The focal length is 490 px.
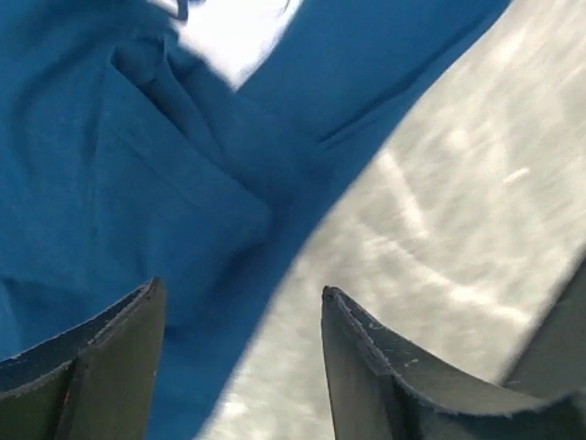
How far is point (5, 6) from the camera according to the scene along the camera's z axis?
0.749 ft

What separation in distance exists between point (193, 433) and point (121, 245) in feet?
0.36

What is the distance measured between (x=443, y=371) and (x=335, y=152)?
216 millimetres

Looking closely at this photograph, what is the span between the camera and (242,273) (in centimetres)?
27.3

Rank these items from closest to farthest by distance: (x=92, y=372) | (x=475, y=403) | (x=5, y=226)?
(x=475, y=403), (x=92, y=372), (x=5, y=226)

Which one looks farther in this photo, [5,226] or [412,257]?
[412,257]

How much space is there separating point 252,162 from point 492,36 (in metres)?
0.18

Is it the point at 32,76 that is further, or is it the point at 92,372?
the point at 32,76

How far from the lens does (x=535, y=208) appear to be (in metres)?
0.34

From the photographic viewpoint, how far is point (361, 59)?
29.9 centimetres

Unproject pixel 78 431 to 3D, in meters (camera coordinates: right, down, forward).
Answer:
(-0.037, 0.036, 0.079)

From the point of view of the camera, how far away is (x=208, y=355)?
10.41 inches

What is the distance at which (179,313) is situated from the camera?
0.26 m

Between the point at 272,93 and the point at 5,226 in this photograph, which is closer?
the point at 5,226

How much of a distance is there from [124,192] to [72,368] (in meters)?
0.19

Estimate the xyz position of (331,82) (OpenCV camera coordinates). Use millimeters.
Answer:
(23, -82, 293)

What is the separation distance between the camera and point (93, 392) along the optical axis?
8.6 centimetres

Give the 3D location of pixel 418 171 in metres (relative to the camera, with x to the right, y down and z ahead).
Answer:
(0.079, -0.031, 0.312)

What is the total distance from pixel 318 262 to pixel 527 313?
15.3 cm

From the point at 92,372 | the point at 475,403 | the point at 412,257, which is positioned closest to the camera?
the point at 475,403

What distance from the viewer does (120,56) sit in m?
0.25

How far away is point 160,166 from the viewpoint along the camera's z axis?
10.12 inches

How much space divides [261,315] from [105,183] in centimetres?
11.3
